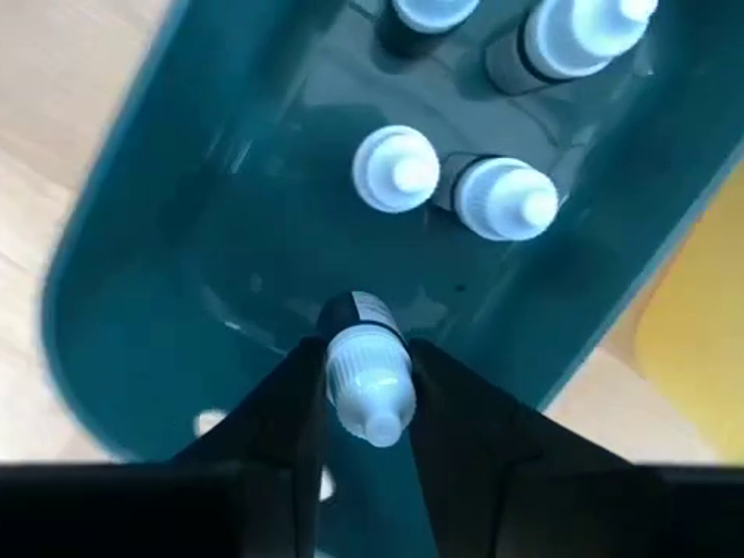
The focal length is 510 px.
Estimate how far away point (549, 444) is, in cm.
6.3
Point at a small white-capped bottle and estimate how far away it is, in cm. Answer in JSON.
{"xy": [501, 199], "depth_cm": 9.6}
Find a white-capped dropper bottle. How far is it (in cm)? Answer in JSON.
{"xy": [366, 363], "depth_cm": 9.0}
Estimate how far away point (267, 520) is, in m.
0.046
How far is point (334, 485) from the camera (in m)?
0.109
